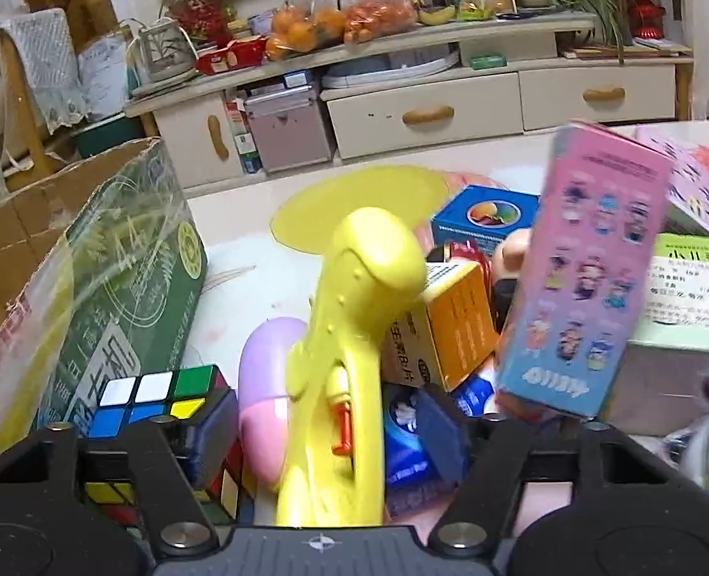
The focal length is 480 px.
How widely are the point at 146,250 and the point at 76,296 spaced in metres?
0.071

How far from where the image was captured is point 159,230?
9.76 inches

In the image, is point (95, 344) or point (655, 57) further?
point (655, 57)

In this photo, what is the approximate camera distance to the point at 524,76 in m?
1.240

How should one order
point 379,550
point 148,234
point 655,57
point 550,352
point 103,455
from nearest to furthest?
point 379,550
point 103,455
point 550,352
point 148,234
point 655,57

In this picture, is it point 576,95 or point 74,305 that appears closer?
point 74,305

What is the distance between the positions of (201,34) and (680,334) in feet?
5.308

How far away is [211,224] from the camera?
406 mm

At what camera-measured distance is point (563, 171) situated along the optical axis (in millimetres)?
144

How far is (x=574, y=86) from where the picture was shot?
4.103 ft

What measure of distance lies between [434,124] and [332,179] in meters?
1.003

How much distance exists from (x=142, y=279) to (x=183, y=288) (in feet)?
0.167

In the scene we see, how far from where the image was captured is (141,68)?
4.468ft

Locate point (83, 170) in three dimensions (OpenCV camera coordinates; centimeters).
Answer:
(-19.5, -8.8, 30.3)

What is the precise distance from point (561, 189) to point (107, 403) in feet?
0.588

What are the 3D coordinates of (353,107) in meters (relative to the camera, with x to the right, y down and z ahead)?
(0.000, -0.505, 1.287)

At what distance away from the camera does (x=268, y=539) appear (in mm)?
62

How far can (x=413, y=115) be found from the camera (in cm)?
130.0

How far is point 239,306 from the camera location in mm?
288

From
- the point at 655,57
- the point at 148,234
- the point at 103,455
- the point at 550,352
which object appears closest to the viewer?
the point at 103,455

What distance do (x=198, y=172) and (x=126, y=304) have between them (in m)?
1.361

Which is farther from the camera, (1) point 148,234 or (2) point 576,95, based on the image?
(2) point 576,95

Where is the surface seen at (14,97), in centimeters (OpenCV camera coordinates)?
(-102.2, -60.1, 111.4)
